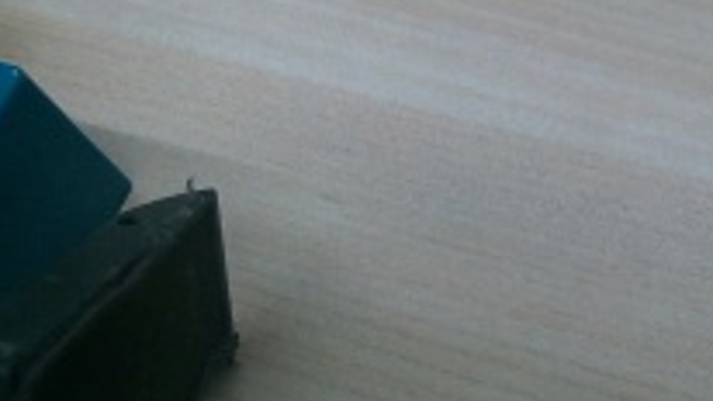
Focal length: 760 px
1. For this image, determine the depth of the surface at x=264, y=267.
110 millimeters
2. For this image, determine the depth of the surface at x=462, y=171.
111 millimeters
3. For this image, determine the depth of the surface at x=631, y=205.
104 millimeters
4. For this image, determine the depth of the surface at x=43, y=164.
100 millimeters
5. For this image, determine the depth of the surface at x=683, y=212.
102 millimeters
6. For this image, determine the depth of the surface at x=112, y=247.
76 millimeters
